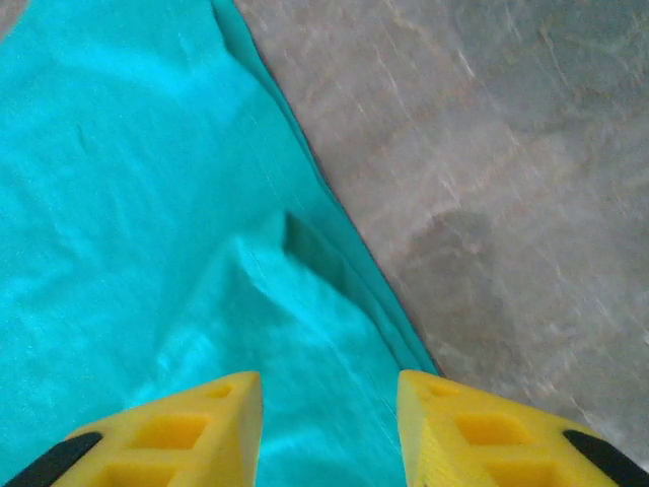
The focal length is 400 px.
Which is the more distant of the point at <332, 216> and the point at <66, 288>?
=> Of the two, the point at <332, 216> and the point at <66, 288>, the farther is the point at <66, 288>.
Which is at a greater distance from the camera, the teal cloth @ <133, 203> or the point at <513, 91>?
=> Of the teal cloth @ <133, 203> and the point at <513, 91>, the more distant from the viewpoint is the teal cloth @ <133, 203>.
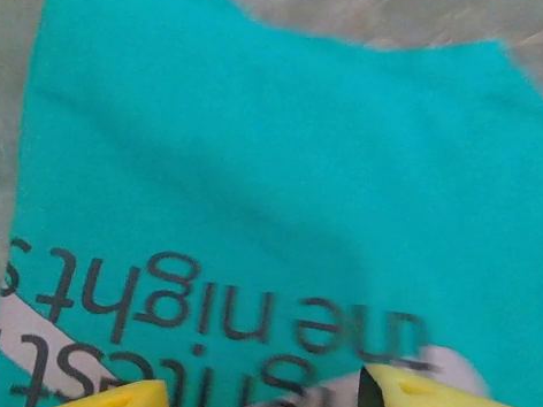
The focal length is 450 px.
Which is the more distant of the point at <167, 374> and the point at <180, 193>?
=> Of the two, the point at <167, 374> and the point at <180, 193>, the farther is the point at <180, 193>.
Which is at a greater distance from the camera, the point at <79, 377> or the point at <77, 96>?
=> Of the point at <79, 377> and the point at <77, 96>, the more distant from the viewpoint is the point at <77, 96>.
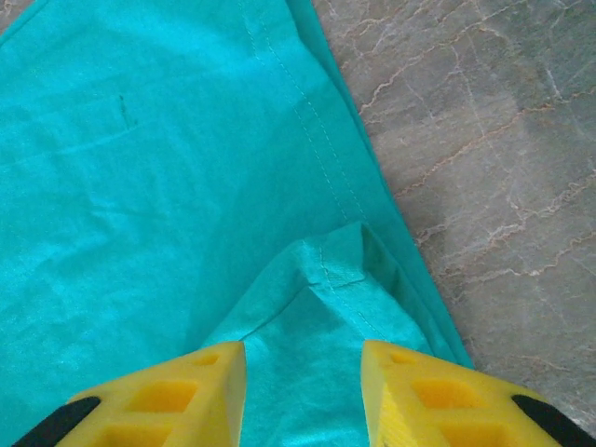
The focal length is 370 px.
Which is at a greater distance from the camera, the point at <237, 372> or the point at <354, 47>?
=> Of the point at <237, 372> and the point at <354, 47>, the more distant from the viewpoint is the point at <354, 47>.
